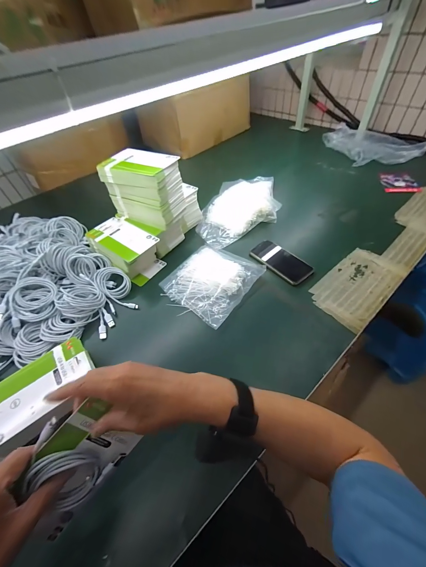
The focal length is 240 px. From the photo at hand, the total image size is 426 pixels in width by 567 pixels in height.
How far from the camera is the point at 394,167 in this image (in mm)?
905

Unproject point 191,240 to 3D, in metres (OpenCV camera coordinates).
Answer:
(-0.065, -0.132, 0.727)

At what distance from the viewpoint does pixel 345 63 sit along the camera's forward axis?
1000mm

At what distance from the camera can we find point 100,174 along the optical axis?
58.6cm

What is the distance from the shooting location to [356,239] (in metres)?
0.74

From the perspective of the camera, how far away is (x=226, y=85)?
1.03 m

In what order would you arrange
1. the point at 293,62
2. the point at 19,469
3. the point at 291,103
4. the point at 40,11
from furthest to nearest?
the point at 291,103, the point at 293,62, the point at 40,11, the point at 19,469

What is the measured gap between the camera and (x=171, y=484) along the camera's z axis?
0.44m

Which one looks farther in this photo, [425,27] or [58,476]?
[425,27]

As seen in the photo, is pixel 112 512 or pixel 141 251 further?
pixel 141 251

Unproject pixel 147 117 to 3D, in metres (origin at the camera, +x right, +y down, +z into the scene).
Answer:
(-0.271, -0.692, 0.978)

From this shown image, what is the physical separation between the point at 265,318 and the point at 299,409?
11.39 inches

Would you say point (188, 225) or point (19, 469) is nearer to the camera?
point (19, 469)

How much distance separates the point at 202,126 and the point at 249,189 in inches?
19.96

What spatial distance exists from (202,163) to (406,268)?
32.90 inches

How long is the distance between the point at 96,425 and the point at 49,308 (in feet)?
1.28

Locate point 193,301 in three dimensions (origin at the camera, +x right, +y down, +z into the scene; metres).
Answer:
(-0.046, 0.041, 0.552)

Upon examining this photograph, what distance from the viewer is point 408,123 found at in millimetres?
969

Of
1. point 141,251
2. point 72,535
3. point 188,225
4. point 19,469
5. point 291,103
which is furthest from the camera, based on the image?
point 291,103

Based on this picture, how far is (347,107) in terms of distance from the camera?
43.04 inches

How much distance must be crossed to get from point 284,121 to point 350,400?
145.9 cm

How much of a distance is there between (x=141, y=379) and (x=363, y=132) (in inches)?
50.33

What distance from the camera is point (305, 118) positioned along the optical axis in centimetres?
121.2
